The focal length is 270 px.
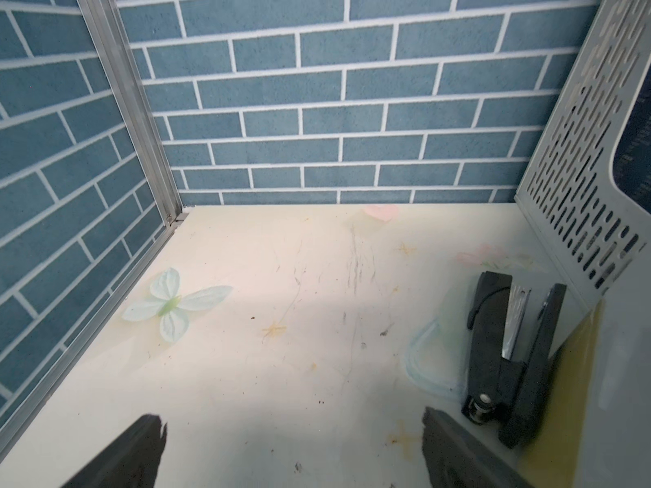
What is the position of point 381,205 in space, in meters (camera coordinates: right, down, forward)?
(0.084, -0.055, 0.453)

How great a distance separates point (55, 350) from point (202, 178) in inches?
12.58

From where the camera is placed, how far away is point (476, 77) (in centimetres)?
40.7

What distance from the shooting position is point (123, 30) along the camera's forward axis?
0.364 meters

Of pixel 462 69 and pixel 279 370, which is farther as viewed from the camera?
pixel 462 69

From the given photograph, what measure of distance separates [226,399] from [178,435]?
0.040 m

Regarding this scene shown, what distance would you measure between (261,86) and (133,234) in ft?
0.958

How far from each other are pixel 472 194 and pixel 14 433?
25.40 inches

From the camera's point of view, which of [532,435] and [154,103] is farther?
[154,103]

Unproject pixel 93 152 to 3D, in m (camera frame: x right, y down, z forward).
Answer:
(-0.309, -0.114, 0.333)

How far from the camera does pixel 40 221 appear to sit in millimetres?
263

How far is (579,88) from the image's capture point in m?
0.357

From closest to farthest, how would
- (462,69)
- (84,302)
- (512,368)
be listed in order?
(512,368) < (84,302) < (462,69)

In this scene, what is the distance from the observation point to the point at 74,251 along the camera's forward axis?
0.992ft

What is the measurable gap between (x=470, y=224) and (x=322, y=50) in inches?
11.81

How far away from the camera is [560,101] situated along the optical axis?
1.269 ft

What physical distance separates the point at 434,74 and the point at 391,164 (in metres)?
0.121

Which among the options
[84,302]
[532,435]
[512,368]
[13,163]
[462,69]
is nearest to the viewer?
[532,435]

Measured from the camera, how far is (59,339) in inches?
10.99

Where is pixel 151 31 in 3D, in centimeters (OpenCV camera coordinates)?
(-24.4, -27.6, 36.9)

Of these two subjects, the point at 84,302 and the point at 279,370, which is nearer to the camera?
the point at 279,370

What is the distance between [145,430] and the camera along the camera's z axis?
7.5 centimetres

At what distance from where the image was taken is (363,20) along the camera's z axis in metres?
0.367
